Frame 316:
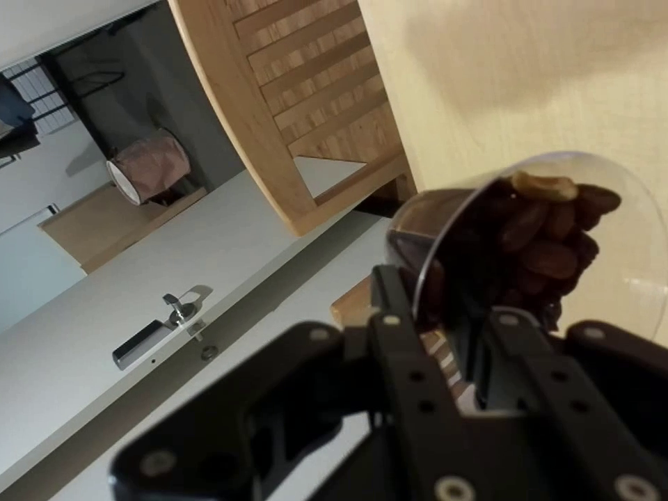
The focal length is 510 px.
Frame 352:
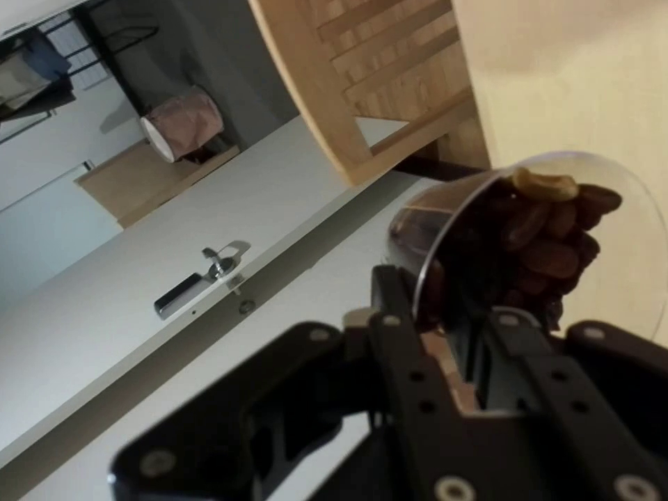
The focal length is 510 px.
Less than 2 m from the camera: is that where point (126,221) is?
nope
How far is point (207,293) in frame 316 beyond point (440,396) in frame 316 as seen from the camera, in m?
by 1.585 m
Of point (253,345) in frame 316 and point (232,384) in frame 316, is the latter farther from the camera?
nope
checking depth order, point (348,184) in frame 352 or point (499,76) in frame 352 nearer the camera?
The closer one is point (499,76) in frame 352.
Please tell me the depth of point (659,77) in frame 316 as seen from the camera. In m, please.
The depth is 0.381 m.
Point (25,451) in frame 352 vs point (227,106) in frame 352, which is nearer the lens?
Point (25,451) in frame 352 is closer to the camera.
